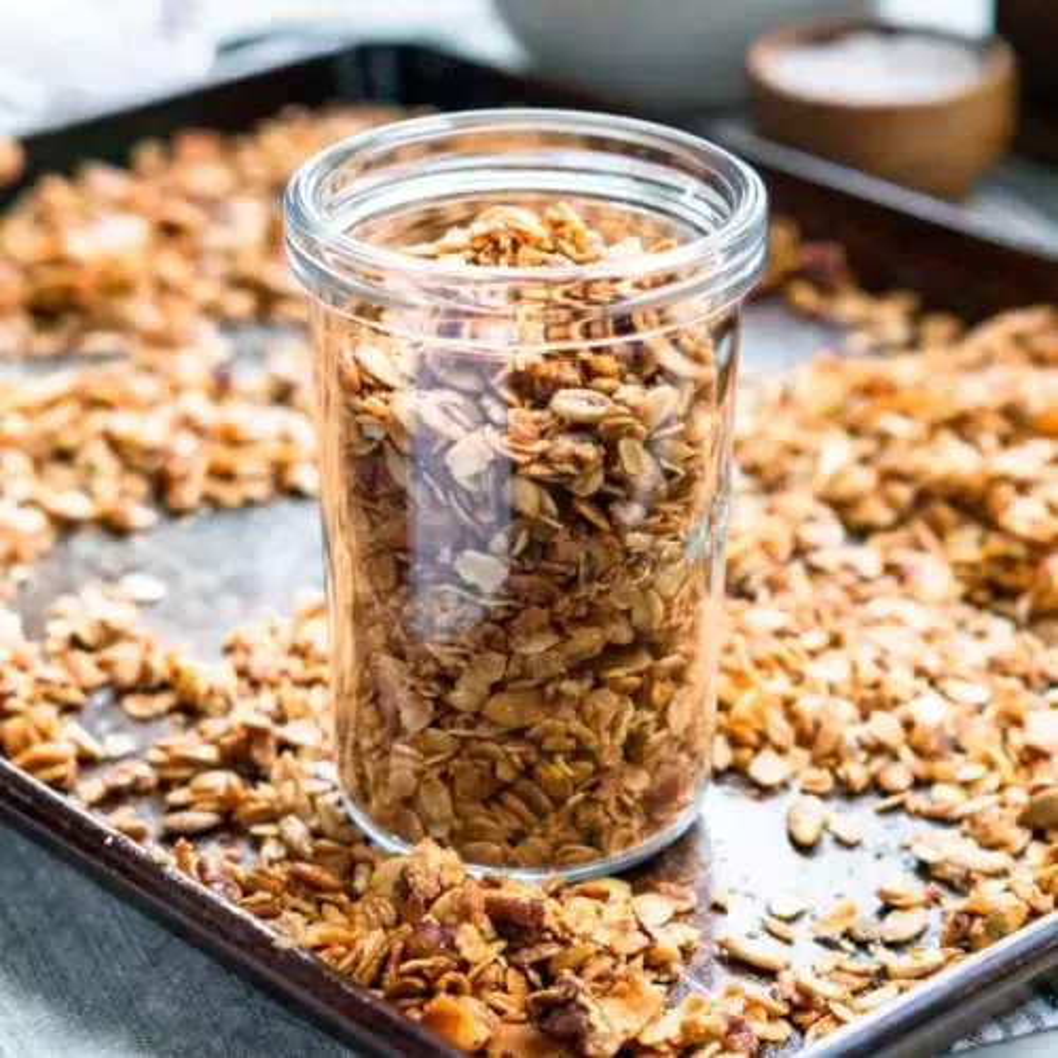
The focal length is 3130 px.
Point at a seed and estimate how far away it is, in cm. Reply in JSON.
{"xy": [754, 953], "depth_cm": 65.2}
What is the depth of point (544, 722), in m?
0.647
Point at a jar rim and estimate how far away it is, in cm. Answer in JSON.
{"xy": [424, 130], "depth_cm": 69.4}
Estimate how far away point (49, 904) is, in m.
0.691
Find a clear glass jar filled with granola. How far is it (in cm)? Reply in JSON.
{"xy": [523, 472], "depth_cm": 62.5}
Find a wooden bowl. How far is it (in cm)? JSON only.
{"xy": [891, 125], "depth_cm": 100.1}
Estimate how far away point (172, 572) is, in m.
0.799
